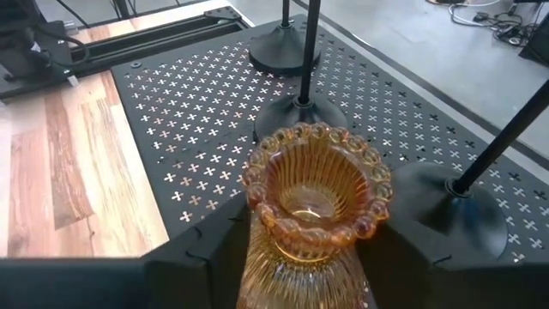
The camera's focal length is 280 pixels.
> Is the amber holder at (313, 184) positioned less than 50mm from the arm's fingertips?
yes
